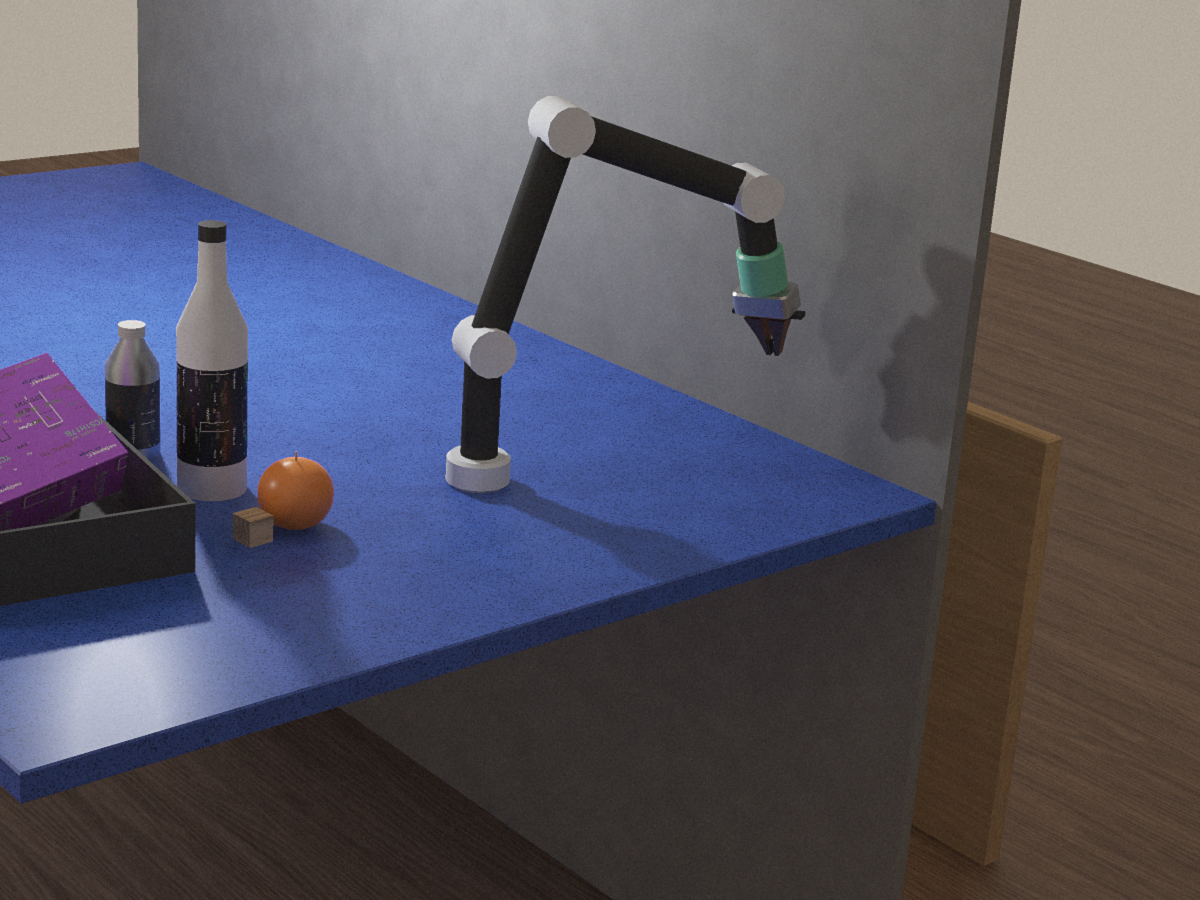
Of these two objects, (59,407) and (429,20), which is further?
(429,20)

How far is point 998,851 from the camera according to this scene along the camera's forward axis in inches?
127.41

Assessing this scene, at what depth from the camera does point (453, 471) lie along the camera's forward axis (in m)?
2.383

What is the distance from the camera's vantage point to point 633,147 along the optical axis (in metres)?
2.316

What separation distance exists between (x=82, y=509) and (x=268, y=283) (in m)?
0.895

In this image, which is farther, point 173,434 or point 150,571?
point 173,434

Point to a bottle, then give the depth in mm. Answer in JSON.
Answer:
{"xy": [212, 379], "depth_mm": 2263}

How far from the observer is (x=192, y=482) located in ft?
7.570

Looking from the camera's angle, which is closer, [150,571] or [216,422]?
[150,571]

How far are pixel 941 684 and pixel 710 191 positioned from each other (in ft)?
3.735

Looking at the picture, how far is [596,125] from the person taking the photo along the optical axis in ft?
7.540

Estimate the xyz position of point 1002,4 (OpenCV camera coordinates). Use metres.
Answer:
(0.427, -0.473, 2.252)

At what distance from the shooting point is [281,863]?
310.8 cm

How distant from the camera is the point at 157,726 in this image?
183.2 centimetres

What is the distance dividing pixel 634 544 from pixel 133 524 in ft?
1.747

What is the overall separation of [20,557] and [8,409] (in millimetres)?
197

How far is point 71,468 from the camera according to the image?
83.76 inches

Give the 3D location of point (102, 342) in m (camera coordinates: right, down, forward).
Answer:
(-0.655, -0.142, 2.795)
